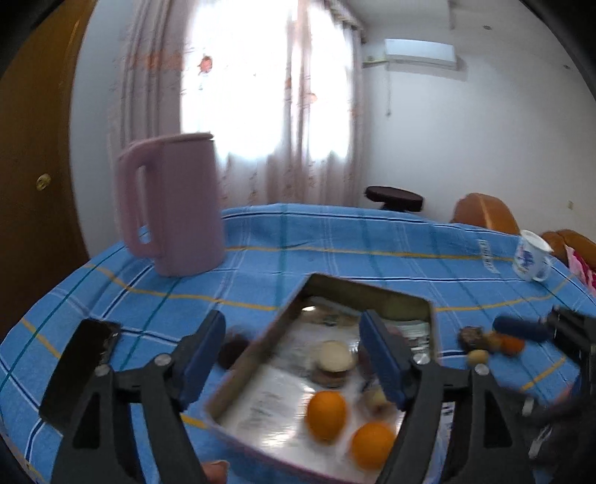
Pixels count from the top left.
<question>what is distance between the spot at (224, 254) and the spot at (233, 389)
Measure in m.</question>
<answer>0.269</answer>
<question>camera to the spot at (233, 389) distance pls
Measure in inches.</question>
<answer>5.7</answer>
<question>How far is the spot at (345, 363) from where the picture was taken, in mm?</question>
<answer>166</answer>
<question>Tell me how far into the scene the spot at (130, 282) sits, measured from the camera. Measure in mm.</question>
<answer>288</answer>
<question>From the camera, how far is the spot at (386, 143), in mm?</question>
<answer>2189</answer>
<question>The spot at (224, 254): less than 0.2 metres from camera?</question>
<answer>no</answer>
